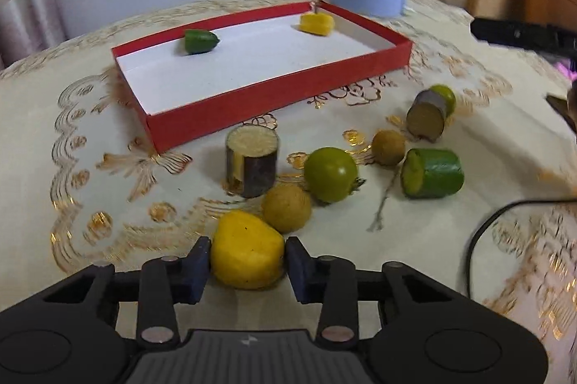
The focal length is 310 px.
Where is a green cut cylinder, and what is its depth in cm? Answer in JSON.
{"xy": [434, 173], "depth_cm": 17.8}
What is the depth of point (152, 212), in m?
0.195
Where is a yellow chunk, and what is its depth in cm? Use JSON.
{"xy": [317, 23], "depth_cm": 38.5}
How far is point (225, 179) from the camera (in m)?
0.213
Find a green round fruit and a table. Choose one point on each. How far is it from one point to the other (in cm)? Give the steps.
Green round fruit: pixel (331, 175), depth: about 18.0 cm
Table: pixel (5, 161), depth: about 24.0 cm
Offset in the image plane: about 29.7 cm
Depth offset = 24.0 - 18.0 = 6.0 cm
Distance = sqrt(offset in the image plane^2 + depth offset^2) = sqrt(29.7^2 + 6.0^2) = 30.3 cm
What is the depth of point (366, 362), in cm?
5.2
